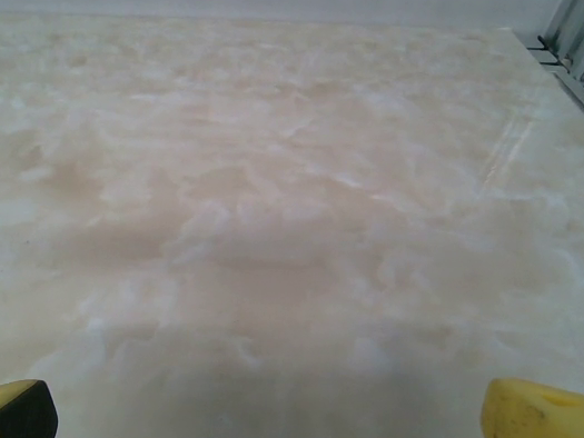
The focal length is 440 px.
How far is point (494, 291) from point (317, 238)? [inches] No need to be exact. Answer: 3
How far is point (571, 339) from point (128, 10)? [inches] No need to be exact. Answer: 17
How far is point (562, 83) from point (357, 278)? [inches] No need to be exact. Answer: 12
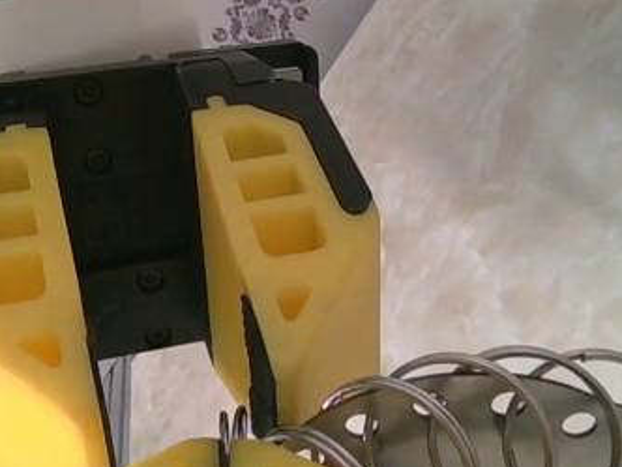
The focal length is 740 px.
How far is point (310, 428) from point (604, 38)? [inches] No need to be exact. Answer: 12
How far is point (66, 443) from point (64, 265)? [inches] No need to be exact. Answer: 1
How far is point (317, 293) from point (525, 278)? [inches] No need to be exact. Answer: 9
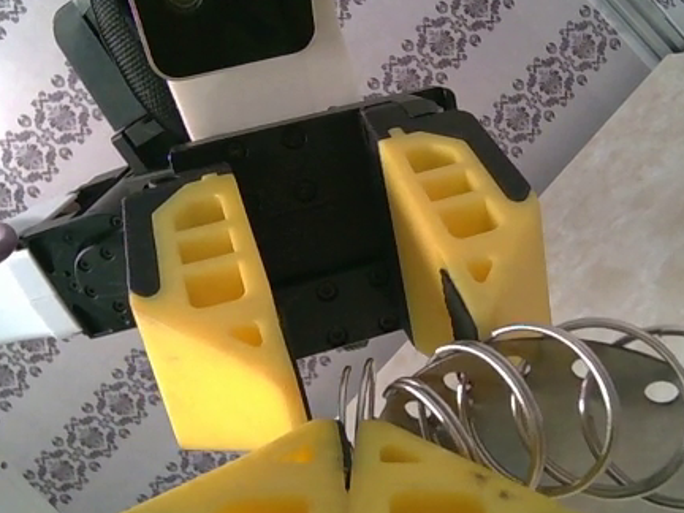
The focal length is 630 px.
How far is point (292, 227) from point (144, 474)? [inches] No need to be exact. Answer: 29
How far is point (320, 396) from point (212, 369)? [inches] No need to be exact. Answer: 27
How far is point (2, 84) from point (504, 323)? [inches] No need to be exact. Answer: 29
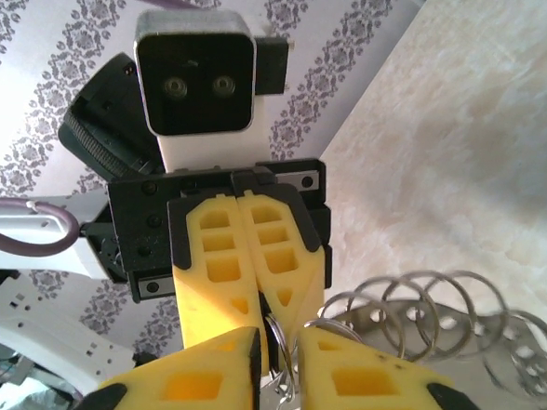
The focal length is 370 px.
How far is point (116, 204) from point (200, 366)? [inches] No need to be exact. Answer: 4
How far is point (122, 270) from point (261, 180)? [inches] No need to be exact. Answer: 7
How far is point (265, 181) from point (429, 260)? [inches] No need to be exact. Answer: 8
